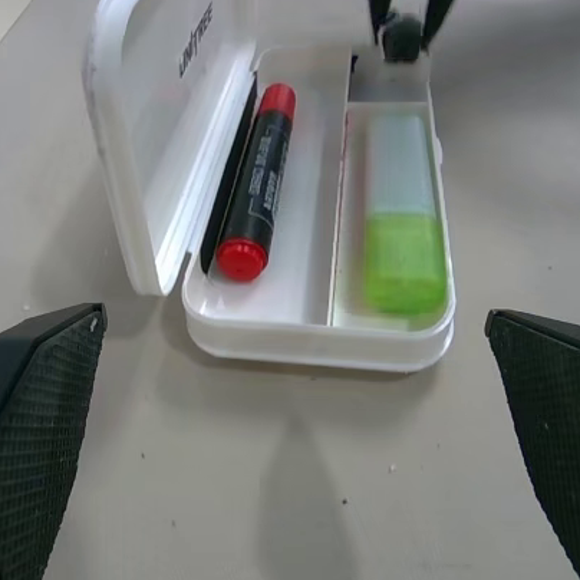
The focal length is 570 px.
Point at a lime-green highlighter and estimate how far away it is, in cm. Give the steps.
Pixel: (405, 239)
Endpoints: (366, 214), (437, 214)
Apparent size = 437 - 366 = 71 px
Physical size ≈ 2.6 cm
Distance = focal length × physical size / apparent size = 570 × 2.6 / 71 = 20.9 cm
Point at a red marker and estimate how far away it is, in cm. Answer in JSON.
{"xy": [241, 256], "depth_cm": 20.2}
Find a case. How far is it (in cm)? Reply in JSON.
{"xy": [181, 50], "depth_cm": 20.2}
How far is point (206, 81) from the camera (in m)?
0.233
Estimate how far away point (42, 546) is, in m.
0.073
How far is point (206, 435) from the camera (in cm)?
17.0
